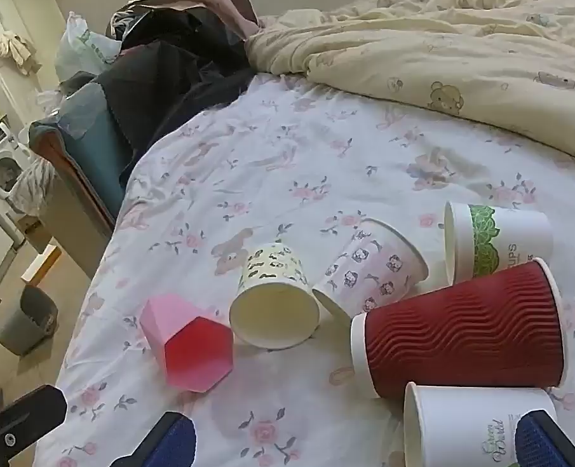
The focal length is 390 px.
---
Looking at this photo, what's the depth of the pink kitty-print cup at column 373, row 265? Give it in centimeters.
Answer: 27.8 centimeters
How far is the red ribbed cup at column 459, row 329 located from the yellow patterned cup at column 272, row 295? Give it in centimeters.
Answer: 14.1 centimeters
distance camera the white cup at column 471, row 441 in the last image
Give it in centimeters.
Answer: 15.5 centimeters
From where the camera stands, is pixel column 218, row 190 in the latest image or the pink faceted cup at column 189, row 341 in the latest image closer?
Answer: The pink faceted cup at column 189, row 341 in the latest image
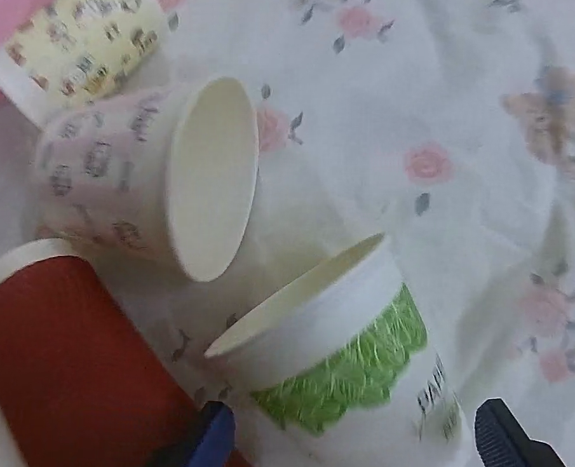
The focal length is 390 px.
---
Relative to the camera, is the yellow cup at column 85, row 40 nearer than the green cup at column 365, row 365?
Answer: No
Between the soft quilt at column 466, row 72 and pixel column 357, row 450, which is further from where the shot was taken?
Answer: The soft quilt at column 466, row 72
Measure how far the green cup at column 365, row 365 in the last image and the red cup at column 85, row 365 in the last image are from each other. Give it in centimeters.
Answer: 8.7 centimeters
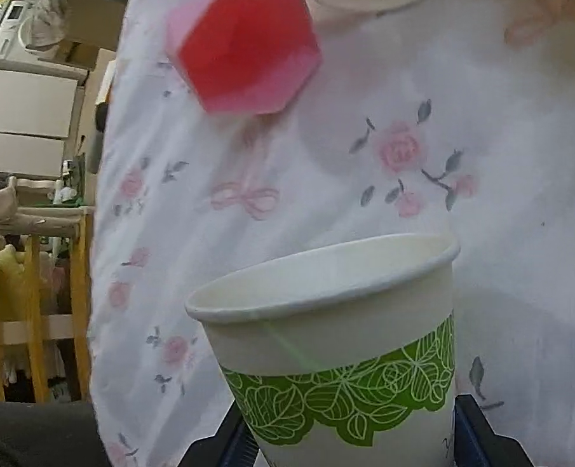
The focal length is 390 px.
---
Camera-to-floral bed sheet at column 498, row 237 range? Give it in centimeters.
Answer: 11.5 centimeters
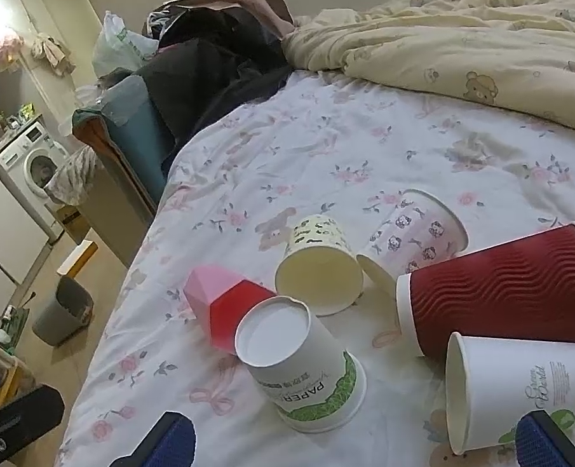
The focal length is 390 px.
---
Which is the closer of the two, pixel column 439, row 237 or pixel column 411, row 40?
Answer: Pixel column 439, row 237
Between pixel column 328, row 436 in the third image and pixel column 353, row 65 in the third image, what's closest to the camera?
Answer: Pixel column 328, row 436 in the third image
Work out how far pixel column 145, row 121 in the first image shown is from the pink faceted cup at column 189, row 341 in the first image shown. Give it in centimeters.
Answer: 63.7 centimeters
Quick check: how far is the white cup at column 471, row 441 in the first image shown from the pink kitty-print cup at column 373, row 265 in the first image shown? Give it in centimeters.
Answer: 14.7 centimeters
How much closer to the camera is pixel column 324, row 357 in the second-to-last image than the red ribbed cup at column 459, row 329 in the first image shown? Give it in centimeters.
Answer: 13.3 centimeters
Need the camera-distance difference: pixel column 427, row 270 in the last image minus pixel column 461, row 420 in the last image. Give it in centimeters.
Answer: 6.8 centimeters
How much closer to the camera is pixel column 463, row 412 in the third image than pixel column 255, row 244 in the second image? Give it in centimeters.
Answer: 7.6 centimeters
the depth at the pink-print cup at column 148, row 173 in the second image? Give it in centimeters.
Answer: 10.4 centimeters
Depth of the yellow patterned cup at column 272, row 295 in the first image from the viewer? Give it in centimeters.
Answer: 29.1 centimeters
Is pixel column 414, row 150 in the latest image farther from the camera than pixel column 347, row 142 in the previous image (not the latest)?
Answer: Yes
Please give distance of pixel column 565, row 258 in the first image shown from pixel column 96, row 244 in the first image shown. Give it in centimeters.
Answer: 101.9 centimeters
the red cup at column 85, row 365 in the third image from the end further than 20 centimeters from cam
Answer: No
